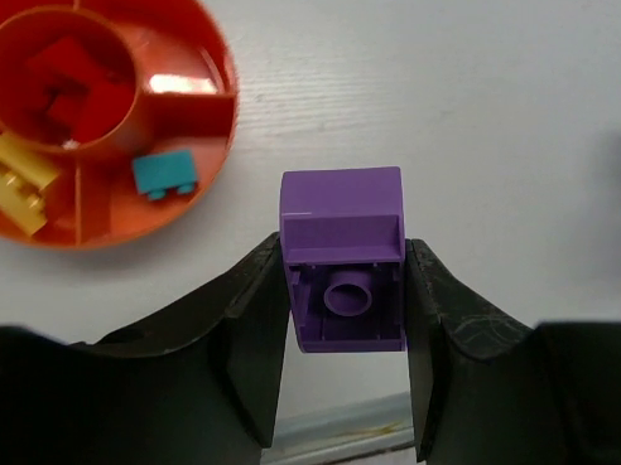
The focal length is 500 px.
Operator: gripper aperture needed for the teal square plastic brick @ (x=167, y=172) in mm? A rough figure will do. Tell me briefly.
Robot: I'd estimate 21mm.
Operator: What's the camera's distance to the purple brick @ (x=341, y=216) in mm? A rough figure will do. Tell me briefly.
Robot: I'd estimate 127mm.
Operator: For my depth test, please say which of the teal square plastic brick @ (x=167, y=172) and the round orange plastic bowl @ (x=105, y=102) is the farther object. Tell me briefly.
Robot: The teal square plastic brick is the more distant one.
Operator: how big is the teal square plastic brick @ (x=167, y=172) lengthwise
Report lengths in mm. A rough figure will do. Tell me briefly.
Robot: 32mm end to end.
